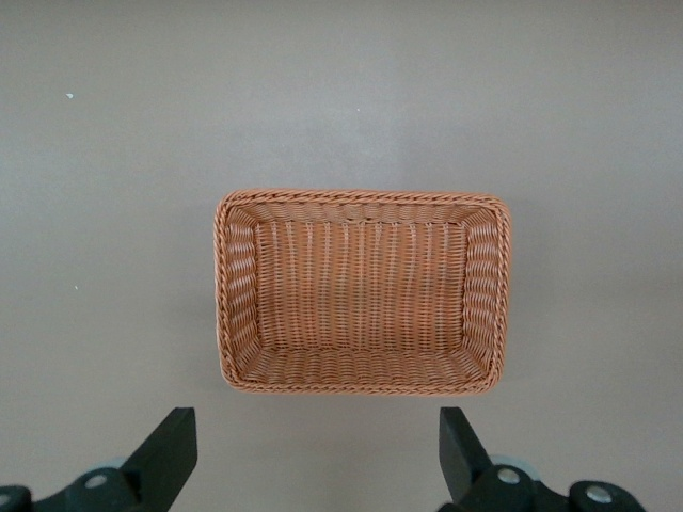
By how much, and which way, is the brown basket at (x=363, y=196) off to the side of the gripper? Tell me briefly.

Measured left/right from the fingertips, the brown basket at (x=363, y=196) sits 0.031 m to the right.

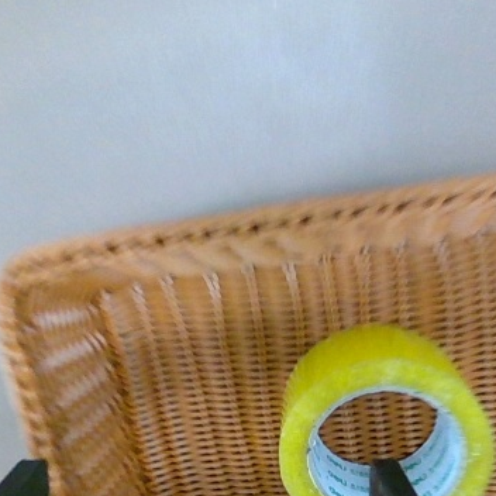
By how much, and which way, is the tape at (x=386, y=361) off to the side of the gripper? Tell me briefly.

Measured left/right from the fingertips, the tape at (x=386, y=361) sits 0.079 m to the right.

